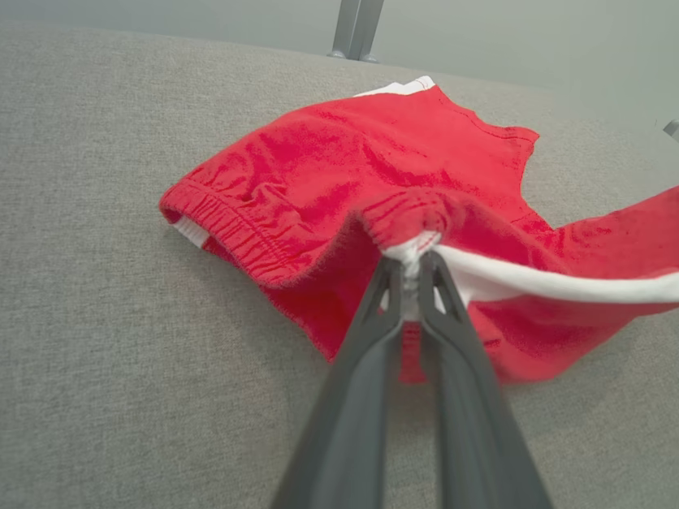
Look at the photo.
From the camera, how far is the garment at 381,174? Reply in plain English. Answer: Seen from the camera, the garment at 381,174 lies at a depth of 11.6 in.
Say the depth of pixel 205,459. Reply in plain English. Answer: Pixel 205,459 lies at roughly 6.9 in from the camera.
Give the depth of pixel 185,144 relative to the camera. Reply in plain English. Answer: Seen from the camera, pixel 185,144 lies at a depth of 11.0 in.
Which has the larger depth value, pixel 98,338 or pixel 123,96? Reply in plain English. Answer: From the camera's viewpoint, the farther of pixel 98,338 and pixel 123,96 is pixel 123,96.
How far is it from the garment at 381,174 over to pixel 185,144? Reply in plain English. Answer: The Euclidean distance from the garment at 381,174 to pixel 185,144 measures 5.3 in.
